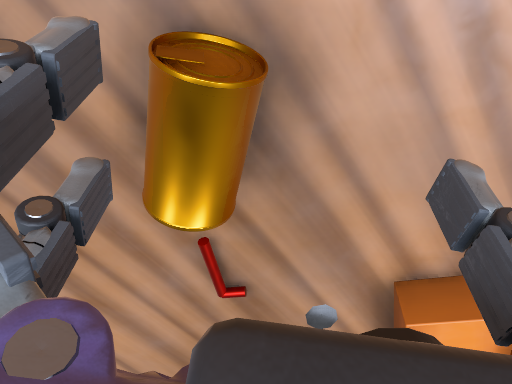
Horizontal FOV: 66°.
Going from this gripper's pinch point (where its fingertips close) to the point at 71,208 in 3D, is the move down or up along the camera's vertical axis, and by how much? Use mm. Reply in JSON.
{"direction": "down", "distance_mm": 22}

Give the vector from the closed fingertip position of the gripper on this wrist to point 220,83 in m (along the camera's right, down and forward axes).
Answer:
(-0.024, -0.034, 0.029)

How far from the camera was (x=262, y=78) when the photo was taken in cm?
19.8

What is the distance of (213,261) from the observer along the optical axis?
0.339 metres

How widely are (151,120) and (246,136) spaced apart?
0.051 metres

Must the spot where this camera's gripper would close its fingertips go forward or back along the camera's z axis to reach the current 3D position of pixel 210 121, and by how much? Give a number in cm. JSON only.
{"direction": "forward", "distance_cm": 4.2}

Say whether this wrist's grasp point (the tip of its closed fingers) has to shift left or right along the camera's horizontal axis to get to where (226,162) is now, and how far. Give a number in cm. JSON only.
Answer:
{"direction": "left", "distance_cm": 2.4}

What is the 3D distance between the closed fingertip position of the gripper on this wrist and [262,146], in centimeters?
12.1

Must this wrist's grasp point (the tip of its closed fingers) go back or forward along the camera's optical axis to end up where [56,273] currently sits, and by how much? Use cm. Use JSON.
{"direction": "back", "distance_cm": 2.6}

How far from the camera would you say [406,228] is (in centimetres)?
31.5

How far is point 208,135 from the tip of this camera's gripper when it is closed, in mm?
59

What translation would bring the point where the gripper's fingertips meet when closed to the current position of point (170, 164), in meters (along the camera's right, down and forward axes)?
(-0.054, 0.001, 0.061)

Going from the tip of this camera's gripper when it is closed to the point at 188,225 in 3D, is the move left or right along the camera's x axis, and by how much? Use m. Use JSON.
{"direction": "left", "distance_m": 0.049}

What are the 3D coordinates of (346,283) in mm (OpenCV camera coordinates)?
(82, 83, 362)

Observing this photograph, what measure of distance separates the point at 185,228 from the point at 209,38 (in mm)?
112

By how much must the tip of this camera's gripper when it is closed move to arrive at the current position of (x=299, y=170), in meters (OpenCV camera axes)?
(0.023, 0.001, 0.131)

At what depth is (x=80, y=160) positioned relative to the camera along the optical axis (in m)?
0.155

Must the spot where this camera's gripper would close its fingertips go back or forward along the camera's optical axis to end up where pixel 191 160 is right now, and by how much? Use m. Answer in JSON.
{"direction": "forward", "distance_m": 0.057}

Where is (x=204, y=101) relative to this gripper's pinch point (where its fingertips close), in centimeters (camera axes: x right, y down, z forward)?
(-3.2, -2.7, 3.5)

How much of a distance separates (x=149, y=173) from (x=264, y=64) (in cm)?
9.0
